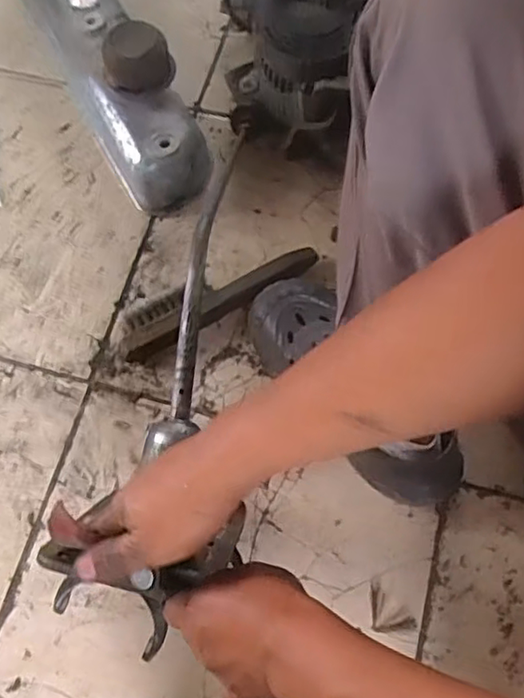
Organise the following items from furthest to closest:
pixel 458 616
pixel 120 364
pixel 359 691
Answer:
1. pixel 120 364
2. pixel 458 616
3. pixel 359 691

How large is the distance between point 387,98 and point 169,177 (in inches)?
16.96

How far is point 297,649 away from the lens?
0.316 m

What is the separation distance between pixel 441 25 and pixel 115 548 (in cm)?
33.7

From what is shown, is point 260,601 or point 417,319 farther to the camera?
point 260,601

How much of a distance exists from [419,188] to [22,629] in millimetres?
551

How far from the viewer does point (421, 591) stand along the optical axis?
61.1 centimetres

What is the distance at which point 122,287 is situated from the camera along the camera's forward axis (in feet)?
2.391

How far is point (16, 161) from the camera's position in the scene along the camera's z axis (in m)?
0.796

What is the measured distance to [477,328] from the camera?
0.278 m

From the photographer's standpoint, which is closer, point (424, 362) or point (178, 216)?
point (424, 362)

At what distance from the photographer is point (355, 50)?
0.354 m

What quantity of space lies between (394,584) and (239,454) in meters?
0.361

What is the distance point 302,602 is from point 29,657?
38.8cm

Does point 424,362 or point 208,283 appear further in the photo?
point 208,283

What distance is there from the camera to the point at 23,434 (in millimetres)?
663

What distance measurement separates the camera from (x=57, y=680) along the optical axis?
0.577m

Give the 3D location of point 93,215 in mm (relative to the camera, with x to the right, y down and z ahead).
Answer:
(-210, -165, 763)

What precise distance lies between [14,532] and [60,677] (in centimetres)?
14.8

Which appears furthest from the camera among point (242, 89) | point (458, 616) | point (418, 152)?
point (242, 89)

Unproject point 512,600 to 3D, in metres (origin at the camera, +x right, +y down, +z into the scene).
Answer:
(0.247, 0.249, 0.608)

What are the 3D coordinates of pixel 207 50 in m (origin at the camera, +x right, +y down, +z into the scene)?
(-0.078, -0.420, 0.878)

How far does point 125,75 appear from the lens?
2.325 feet
